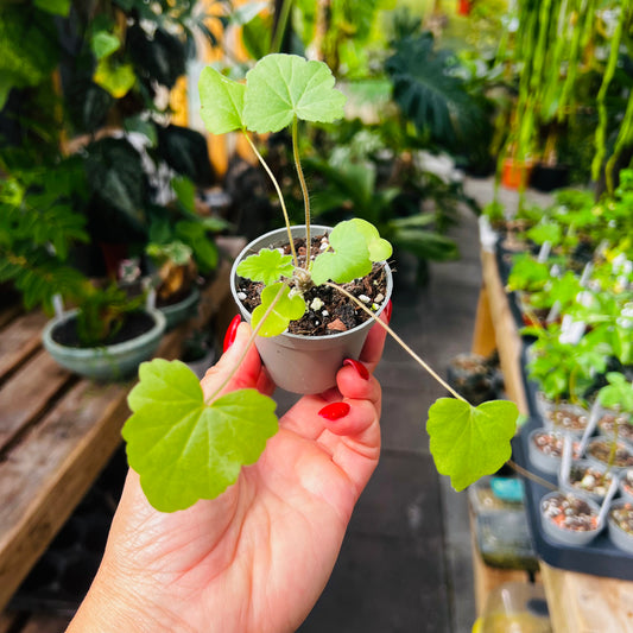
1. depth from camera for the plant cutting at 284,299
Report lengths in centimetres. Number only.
24.8
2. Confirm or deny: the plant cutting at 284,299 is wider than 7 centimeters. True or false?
true
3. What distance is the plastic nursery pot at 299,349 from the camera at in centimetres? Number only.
27.8
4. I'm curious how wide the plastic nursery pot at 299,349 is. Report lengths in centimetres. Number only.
5.7
